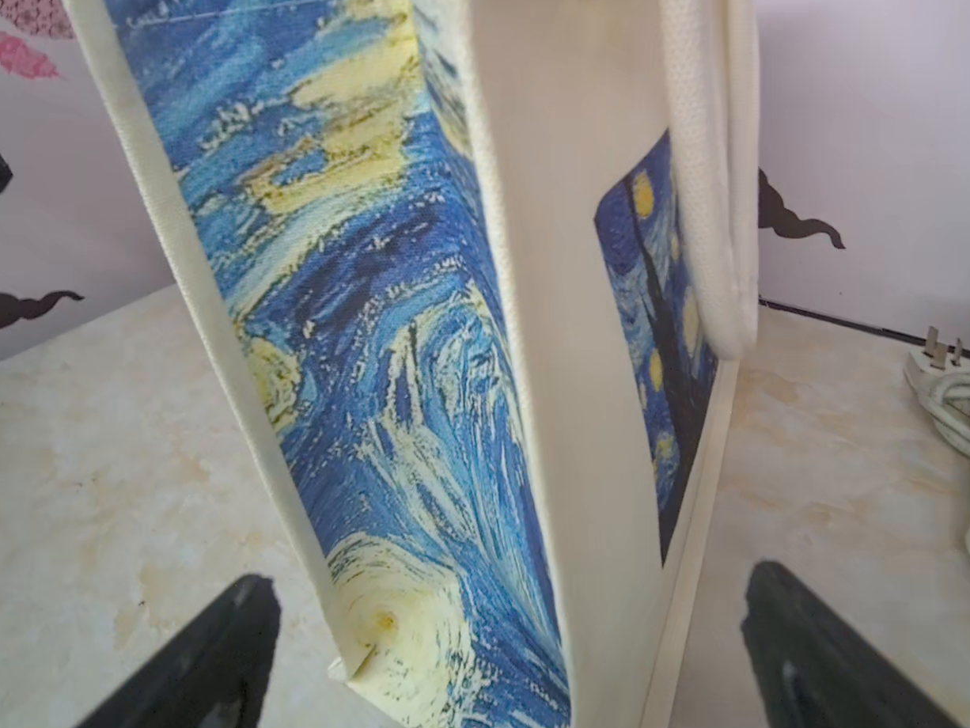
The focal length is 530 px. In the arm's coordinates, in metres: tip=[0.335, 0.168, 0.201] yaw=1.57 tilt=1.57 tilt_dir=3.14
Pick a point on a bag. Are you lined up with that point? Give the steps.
Bag: pixel (347, 252)
Going straight down, the gripper lands: below the picture
Error right in the picture ≈ -0.052 m
Error up in the picture ≈ 0.097 m
Picture right, in the arm's axes = (cos(yaw), sin(yaw)) = (cos(1.57), sin(1.57)) = (0.001, 1.000)
Picture up, in the arm's axes = (-sin(yaw), cos(yaw)) = (-1.000, 0.001)
Move = error right · picture right + error up · picture up = -0.052 · (0.001, 1.000) + 0.097 · (-1.000, 0.001) = (-0.097, -0.052) m
Goal = tip + move = (0.335, 0.168) + (-0.097, -0.052) = (0.238, 0.116) m
Distance to move = √((-0.097)² + (-0.052)²) = 0.110 m
Lined up (within 0.02 m)? 0.110 ≥ 0.02, so no
